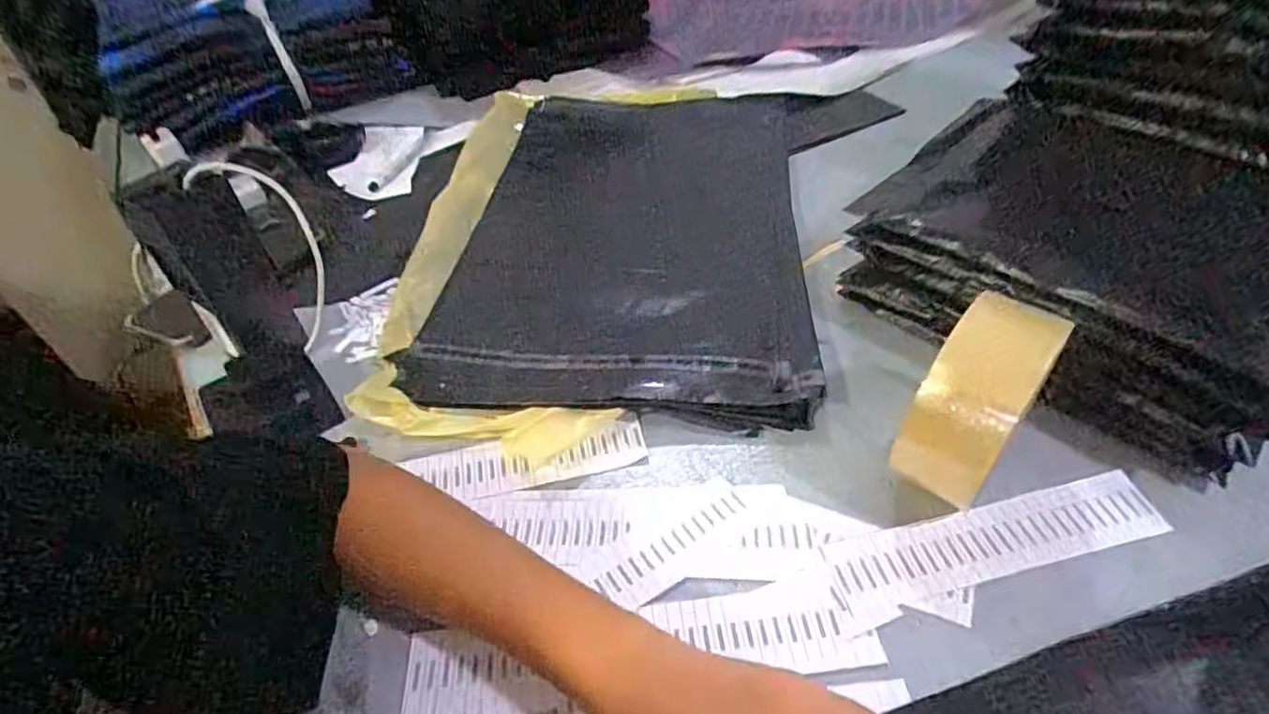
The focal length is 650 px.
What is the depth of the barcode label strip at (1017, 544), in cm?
38.9
